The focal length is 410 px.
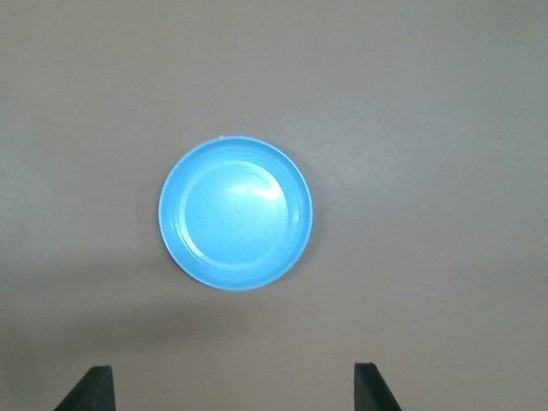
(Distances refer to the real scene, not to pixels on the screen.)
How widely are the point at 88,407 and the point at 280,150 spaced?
454 millimetres

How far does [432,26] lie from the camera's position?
561 mm

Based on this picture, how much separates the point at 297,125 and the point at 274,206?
113mm

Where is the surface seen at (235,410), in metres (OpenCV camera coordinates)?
(-0.053, 0.284, 0.550)

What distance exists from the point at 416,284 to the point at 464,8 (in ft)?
1.239

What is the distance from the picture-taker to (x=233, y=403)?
55.0 cm

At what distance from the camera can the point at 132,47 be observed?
539 mm

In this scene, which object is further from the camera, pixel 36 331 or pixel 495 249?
pixel 495 249

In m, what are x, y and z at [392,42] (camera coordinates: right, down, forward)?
(0.158, -0.217, 0.558)

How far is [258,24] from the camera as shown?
0.548 m

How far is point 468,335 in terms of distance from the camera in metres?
0.568

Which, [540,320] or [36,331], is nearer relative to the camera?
[36,331]

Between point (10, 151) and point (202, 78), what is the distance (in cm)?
27.3

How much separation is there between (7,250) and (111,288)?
5.80 inches

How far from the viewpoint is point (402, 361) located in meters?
0.562

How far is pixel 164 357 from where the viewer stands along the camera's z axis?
544 millimetres

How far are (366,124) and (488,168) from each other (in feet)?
0.586

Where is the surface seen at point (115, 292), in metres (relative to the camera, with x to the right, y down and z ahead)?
(-0.214, 0.117, 0.539)

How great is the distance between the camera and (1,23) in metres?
0.528

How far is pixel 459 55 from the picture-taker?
564mm
